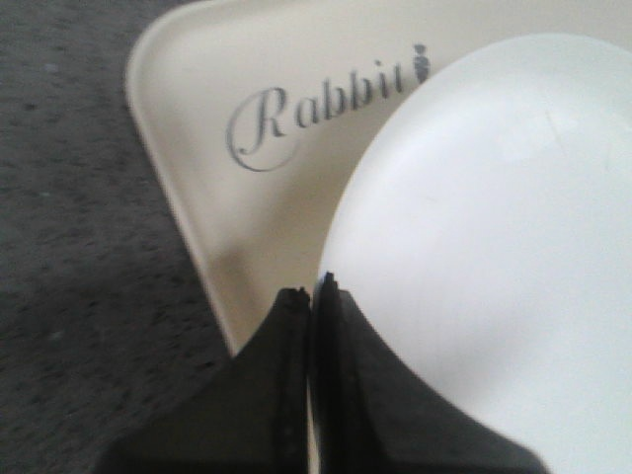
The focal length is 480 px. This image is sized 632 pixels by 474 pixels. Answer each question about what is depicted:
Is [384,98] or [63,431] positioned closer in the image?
[63,431]

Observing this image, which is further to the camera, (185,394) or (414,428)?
(185,394)

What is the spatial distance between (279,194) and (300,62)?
0.058 metres

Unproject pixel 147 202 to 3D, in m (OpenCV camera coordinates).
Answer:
(-0.062, -0.004, 0.178)

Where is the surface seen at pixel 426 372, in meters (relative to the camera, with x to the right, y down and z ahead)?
(0.037, 0.054, 0.166)

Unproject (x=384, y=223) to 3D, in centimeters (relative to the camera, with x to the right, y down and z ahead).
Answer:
(2.2, 0.3, 15.6)

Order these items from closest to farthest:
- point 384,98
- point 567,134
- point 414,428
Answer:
point 414,428 < point 567,134 < point 384,98

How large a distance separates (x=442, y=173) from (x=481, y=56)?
0.128 feet

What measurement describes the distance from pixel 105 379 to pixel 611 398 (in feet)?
0.621

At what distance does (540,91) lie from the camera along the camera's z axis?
0.557 ft

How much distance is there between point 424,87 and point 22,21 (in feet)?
0.486

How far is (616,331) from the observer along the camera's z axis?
7.45 inches

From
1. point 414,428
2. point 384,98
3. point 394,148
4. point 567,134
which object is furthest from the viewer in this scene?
point 384,98

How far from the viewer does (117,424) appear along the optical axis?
6.30 inches

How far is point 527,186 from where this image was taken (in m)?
0.173

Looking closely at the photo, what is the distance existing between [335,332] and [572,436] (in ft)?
0.465

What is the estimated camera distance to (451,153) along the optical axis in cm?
16.3

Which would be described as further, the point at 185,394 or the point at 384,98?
the point at 384,98

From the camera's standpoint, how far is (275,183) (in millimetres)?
191

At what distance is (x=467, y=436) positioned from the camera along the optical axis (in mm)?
63

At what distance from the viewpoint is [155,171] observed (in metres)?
0.181

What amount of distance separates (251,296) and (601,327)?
13.5 centimetres

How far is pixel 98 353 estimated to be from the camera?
163mm
